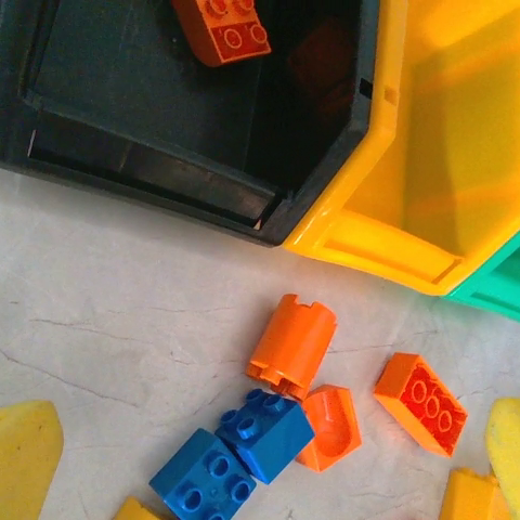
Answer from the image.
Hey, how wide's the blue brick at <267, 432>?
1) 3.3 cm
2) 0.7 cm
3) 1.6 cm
1)
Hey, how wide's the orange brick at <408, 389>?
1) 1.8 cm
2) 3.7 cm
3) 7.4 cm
2)
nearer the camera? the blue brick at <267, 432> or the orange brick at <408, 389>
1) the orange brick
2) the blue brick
2)
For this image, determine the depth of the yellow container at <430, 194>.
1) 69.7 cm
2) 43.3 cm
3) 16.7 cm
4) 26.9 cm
4)
